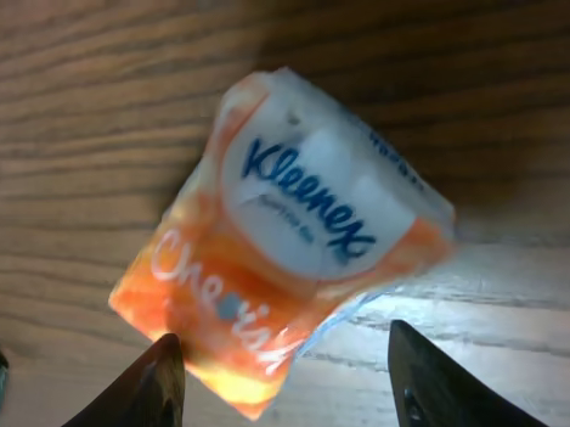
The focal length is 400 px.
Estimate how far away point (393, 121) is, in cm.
9.0
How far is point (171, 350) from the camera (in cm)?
8.8
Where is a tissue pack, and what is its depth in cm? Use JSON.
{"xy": [278, 245], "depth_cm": 8.0}
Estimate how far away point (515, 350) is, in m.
0.105
